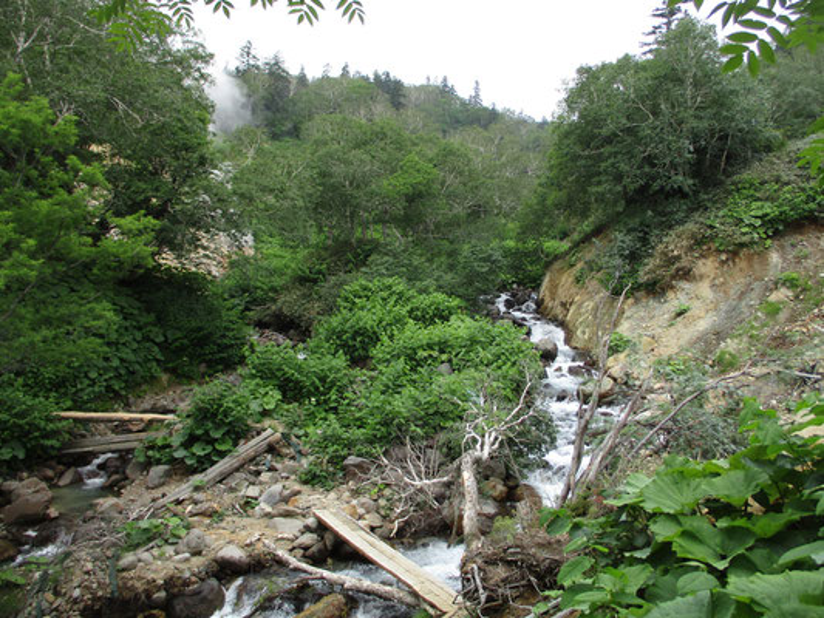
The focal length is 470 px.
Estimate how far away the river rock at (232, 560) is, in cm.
505.1
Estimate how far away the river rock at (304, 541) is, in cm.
545.3
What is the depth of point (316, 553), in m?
5.363
